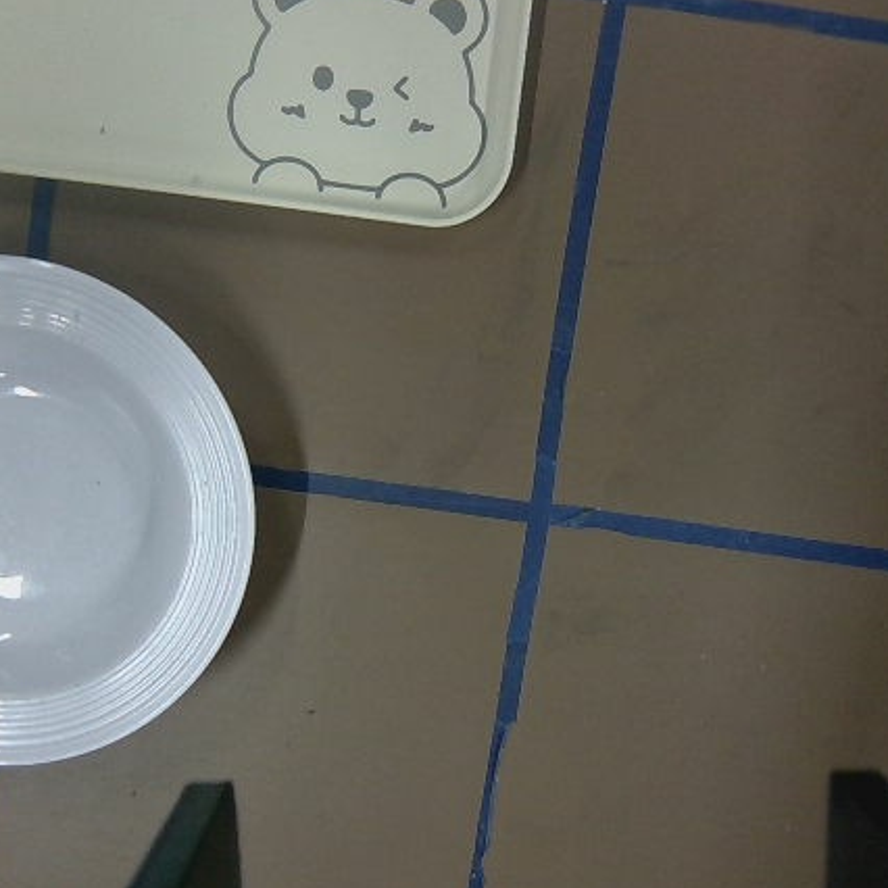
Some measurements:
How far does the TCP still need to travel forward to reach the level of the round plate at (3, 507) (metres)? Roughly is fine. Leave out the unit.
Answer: 0.29
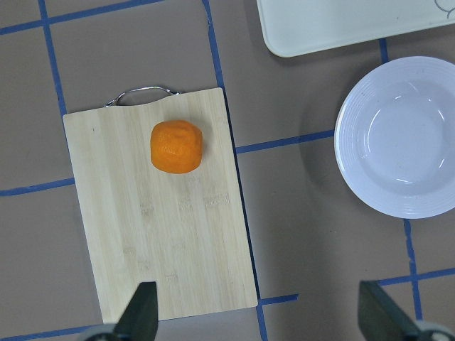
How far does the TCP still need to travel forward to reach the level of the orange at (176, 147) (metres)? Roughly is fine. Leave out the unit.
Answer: 0.26
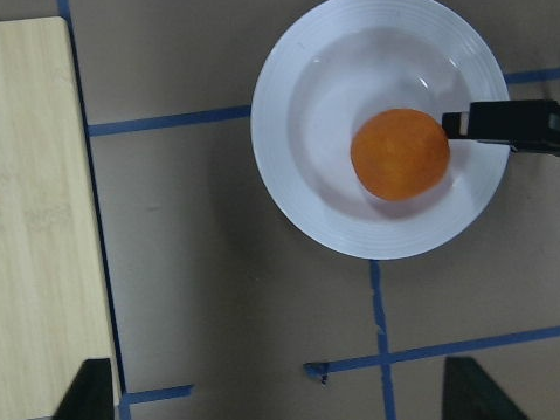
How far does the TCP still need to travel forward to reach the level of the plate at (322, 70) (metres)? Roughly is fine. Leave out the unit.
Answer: 0.32
